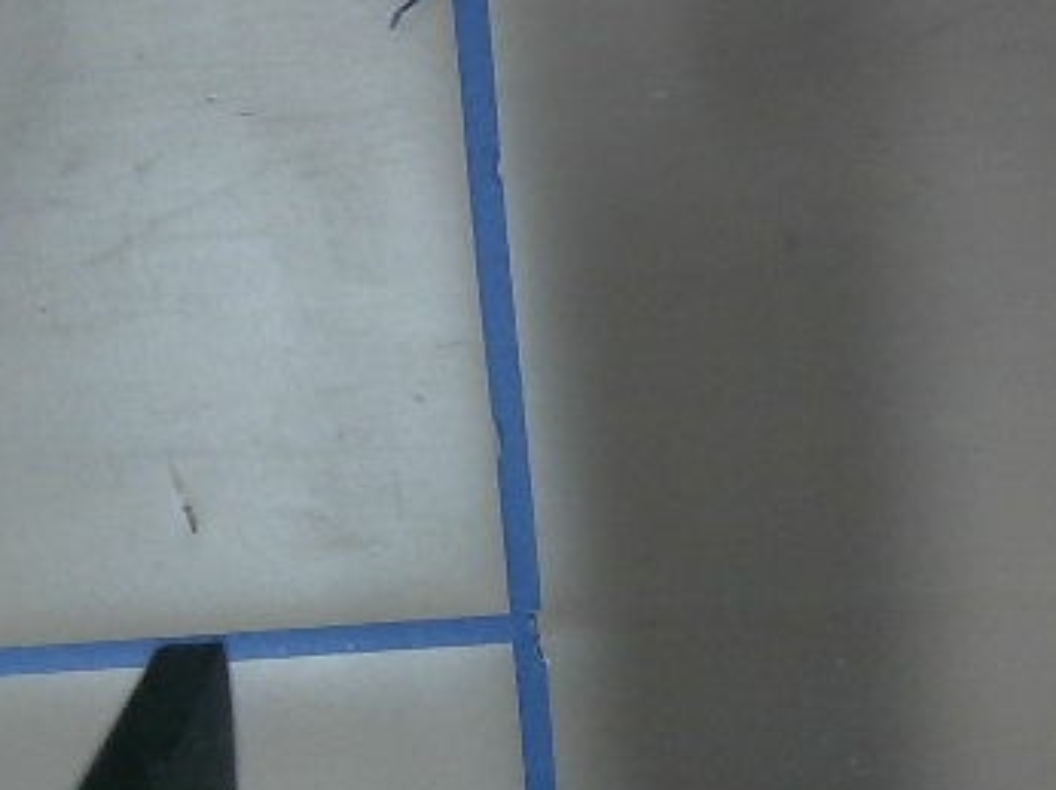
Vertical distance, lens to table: 40 cm
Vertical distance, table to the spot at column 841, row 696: 0 cm
